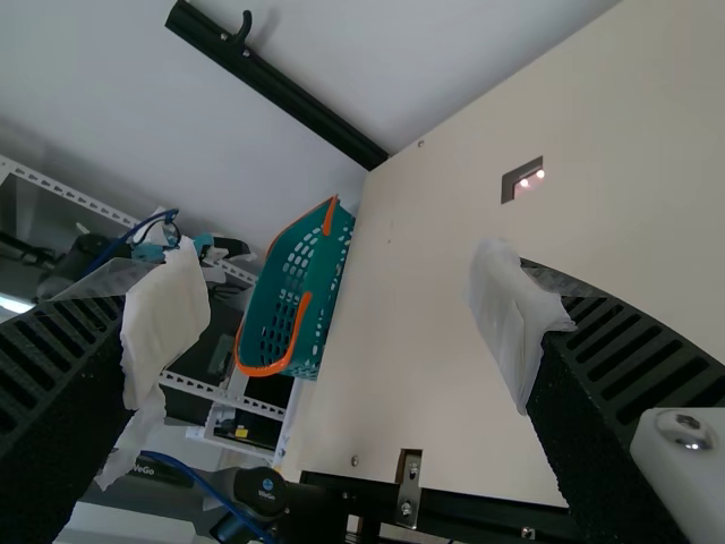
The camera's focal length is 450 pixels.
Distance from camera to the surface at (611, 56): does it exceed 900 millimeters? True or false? false
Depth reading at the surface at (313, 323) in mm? 810 millimeters
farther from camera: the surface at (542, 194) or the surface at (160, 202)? the surface at (160, 202)
